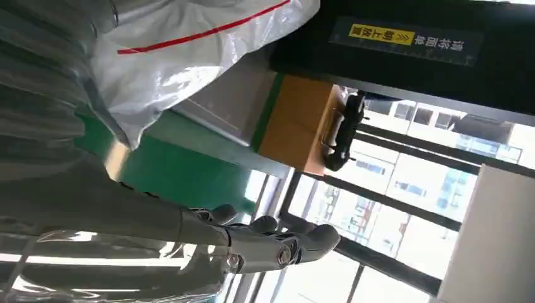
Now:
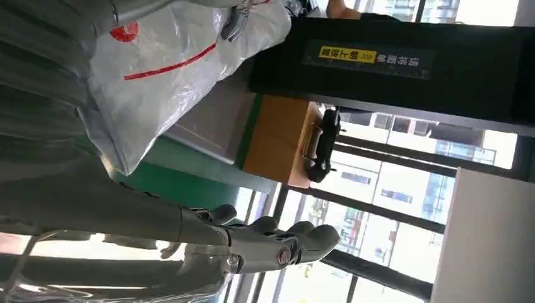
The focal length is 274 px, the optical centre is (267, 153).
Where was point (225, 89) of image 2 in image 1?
[245, 67]
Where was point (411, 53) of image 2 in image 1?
[455, 36]
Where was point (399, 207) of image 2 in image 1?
[412, 200]
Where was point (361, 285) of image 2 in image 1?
[367, 276]
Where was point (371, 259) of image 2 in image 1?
[379, 249]
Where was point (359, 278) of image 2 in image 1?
[366, 268]
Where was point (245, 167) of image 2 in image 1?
[260, 150]
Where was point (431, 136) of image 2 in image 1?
[453, 129]
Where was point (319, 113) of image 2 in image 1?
[342, 99]
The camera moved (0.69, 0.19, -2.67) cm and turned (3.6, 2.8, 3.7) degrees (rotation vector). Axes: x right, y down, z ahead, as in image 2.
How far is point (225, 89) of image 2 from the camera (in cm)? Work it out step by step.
Match in image 1: (245, 67)
Lens distortion: small
With the camera's turn undone = (245, 67) rotated by (-3.6, -2.8, -3.7) degrees = (227, 87)
Shift in x = 227 - 225 = 2 px, too small to triangulate
Estimated depth ~ 46.6 cm
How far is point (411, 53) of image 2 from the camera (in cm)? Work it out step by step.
Match in image 1: (455, 36)
Lens distortion: small
With the camera's turn undone = (455, 36) rotated by (-3.6, -2.8, -3.7) degrees = (425, 48)
Shift in x = 425 - 411 = 14 px
Pixels from centre = 425 - 267 = 158 px
Depth = (focal length * move right - pixels from centre * move ahead) / shift = (274 * 0.69 - 158 * (-2.67)) / 14 = (189.06 - (-421.86)) / 14 = 610.92 / 14 = 43.6 cm
